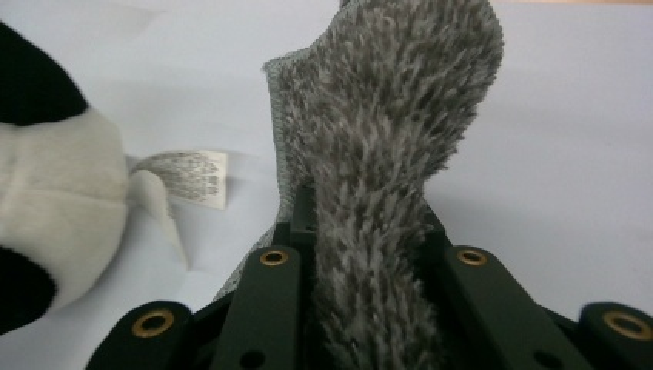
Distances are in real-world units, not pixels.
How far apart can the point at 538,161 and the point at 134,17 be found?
379mm

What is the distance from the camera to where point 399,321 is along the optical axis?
0.065 meters

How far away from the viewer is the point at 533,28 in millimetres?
222

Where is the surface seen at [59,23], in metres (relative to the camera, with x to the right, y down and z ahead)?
(-0.290, -0.177, 0.363)

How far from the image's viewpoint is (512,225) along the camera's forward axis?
0.554ft

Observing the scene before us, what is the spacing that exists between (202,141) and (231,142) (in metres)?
0.024

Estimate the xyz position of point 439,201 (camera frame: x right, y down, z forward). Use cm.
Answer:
(6.3, 0.8, 18.3)

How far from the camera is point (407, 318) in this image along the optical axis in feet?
0.213

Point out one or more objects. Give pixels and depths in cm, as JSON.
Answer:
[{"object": "grey cloth", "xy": [385, 139], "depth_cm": 7.7}]

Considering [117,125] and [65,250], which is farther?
[117,125]

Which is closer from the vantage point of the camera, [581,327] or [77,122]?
[581,327]

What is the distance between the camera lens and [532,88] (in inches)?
7.94

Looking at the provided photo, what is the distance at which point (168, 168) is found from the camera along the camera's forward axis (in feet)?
0.724

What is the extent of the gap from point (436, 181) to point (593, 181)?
0.254 feet

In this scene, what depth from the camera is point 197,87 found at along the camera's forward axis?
0.268m

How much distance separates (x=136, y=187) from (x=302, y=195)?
0.152m

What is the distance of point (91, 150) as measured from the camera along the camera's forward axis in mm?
172

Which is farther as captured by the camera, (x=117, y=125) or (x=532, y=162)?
(x=117, y=125)
